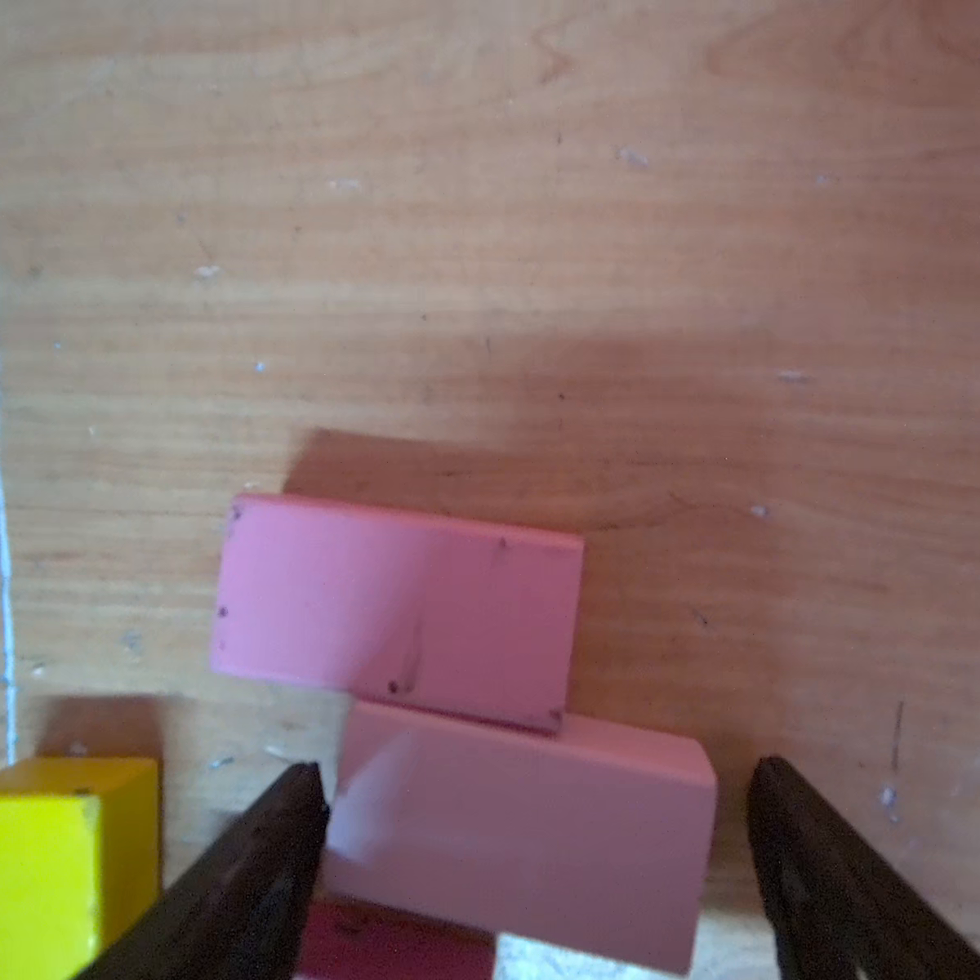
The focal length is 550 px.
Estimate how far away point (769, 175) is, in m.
0.11
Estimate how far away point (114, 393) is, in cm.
11.4
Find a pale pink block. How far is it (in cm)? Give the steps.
Pixel: (494, 828)
Endpoints: (338, 783), (706, 860)
Apparent size = √((706 − 338)² + (860 − 783)²) = 376 px
Physical size ≈ 5.8 cm
Depth = focal length × physical size ÷ apparent size = 550 × 5.8 ÷ 376 = 8.5 cm
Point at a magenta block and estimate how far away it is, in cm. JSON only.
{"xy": [358, 944], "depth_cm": 9.5}
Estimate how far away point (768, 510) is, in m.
0.10
